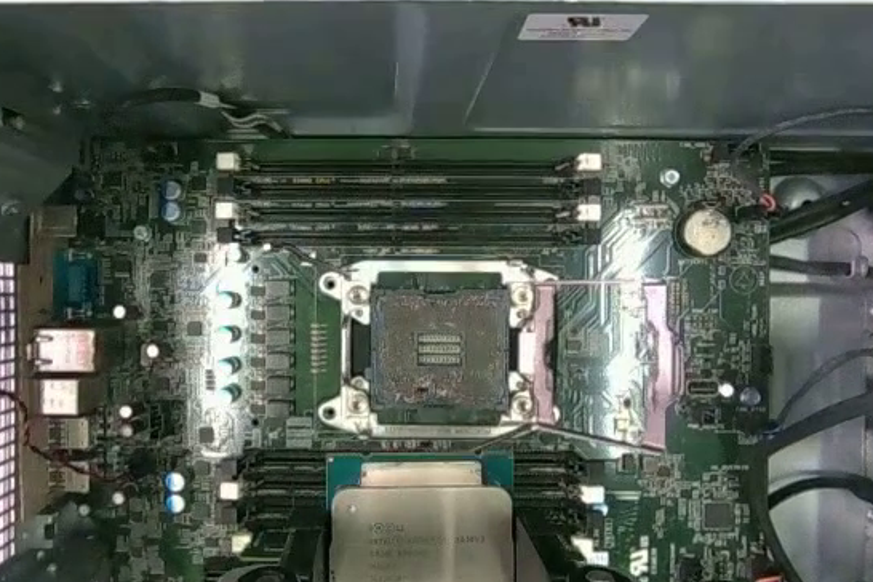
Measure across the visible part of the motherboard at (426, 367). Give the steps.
Physical span ≈ 28.3 cm
Endpoints: (96, 367), (770, 369)
Span in pixels = √((770 − 96)² + (369 − 367)²) = 674 px
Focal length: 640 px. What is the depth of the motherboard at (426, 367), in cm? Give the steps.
Distance from the camera = focal length × physical span / span in pixels = 640 × 28.3 / 674 = 26.9 cm
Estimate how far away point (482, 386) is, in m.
0.27
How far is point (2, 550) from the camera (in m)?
0.23
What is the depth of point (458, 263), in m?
0.27
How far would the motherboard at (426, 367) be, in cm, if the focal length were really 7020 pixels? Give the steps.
Distance from the camera = focal length × physical span / span in pixels = 7020 × 28.3 / 674 = 294.8 cm
